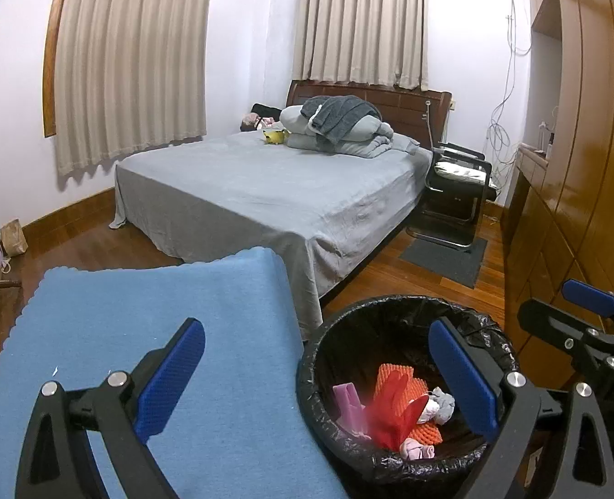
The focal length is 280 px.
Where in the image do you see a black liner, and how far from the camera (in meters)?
(361, 318), 0.460 meters

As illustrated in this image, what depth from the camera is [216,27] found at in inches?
86.90

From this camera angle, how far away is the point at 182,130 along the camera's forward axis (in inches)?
96.24

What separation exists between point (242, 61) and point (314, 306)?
10.183 feet

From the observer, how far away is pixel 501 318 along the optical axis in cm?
113.9

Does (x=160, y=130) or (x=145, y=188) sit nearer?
(x=145, y=188)

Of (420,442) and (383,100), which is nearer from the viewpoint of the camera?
(420,442)

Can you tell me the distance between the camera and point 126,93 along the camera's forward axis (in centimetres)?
176.9

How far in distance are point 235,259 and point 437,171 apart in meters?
1.498

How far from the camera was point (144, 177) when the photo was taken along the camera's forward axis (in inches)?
55.02

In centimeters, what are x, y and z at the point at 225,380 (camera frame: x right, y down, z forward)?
(-11.3, 17.9, 34.2)

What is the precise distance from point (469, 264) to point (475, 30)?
2.162m

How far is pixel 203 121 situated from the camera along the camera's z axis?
2.582m

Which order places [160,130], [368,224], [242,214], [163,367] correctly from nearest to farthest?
[163,367] < [242,214] < [368,224] < [160,130]

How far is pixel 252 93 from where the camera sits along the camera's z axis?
3.072 meters

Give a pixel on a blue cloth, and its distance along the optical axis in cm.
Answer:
(142, 311), 43.5 cm

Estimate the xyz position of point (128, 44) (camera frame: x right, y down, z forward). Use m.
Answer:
(-1.548, -1.725, 1.540)

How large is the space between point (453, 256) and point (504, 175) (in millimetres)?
1177

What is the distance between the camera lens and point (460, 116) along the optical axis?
81.74 inches
